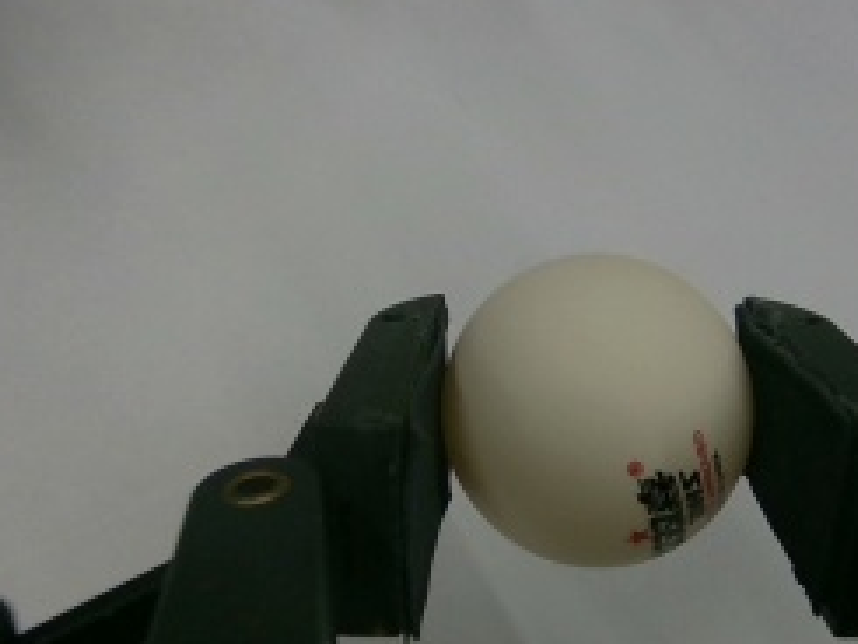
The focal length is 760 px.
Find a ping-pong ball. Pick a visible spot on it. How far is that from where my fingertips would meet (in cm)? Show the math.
Where the fingertips would meet: pixel (591, 358), depth ≈ 11.2 cm
Ping-pong ball: pixel (597, 376), depth ≈ 7.1 cm
Forward = object depth - fingertip depth = 7.1 - 11.2 = -4.1 cm
Right of the fingertips ≈ -0.3 cm
Down from the fingertips ≈ -0.1 cm
Total distance = √(forward² + right² + down²) = √((-4.1)² + (-0.3)² + (-0.1)²) = 4.1 cm
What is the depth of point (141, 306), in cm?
16.7
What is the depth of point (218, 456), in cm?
15.5
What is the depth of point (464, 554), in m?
0.15
